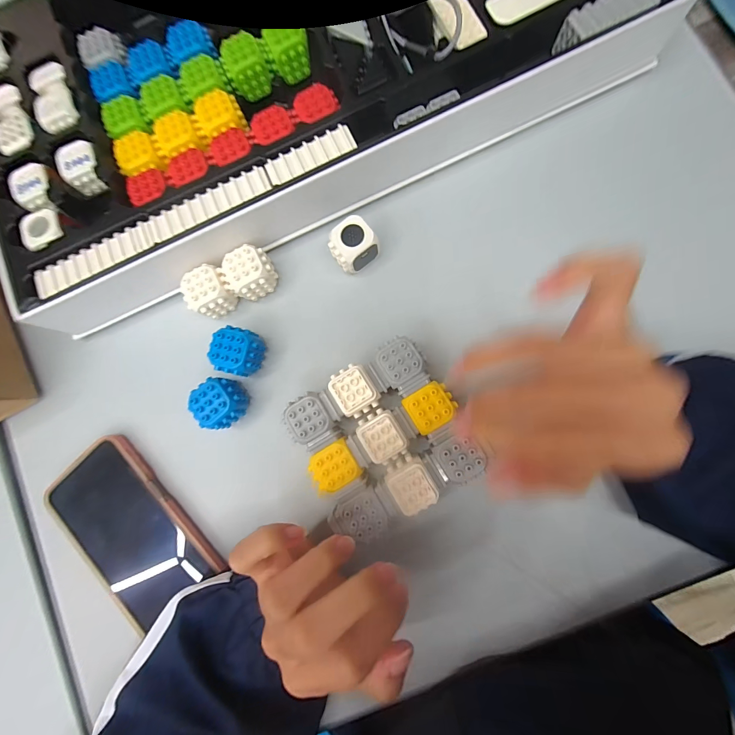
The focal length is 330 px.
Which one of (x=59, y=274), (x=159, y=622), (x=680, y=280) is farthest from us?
(x=680, y=280)

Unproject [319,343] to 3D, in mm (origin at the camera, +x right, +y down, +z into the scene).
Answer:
(-41, -20, 277)

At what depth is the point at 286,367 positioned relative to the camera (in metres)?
0.278

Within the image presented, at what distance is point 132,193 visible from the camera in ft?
0.852

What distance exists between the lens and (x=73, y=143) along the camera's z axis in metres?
0.266

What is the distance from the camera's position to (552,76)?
255 millimetres

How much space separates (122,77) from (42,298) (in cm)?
20.2

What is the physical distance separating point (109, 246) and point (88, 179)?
7.4cm

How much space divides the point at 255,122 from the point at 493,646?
437 millimetres

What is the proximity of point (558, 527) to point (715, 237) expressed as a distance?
12.39 inches

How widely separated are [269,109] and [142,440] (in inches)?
11.62

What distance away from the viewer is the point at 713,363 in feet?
0.650

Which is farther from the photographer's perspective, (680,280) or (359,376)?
(680,280)

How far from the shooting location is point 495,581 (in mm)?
247

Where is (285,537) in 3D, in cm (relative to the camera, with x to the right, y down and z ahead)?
(-4.2, 8.6, 16.3)

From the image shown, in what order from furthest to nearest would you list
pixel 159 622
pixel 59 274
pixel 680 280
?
1. pixel 680 280
2. pixel 59 274
3. pixel 159 622

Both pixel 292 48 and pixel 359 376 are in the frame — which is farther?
pixel 292 48

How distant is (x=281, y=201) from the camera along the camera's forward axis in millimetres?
270

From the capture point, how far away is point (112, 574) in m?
0.259

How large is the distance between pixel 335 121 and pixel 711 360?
29.7cm

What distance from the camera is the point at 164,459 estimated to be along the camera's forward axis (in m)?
0.282

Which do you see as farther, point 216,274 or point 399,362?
point 216,274

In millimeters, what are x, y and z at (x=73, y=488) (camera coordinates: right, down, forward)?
(-244, 100, 266)
